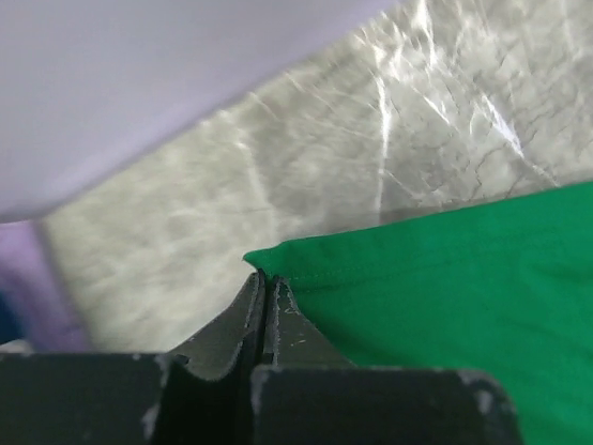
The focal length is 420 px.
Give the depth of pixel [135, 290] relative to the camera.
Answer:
19 centimetres
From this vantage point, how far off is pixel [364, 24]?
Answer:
20 centimetres
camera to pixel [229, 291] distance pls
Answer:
18 centimetres
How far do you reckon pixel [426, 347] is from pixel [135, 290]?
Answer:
13 centimetres
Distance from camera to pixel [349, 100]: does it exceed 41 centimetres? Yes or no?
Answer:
no
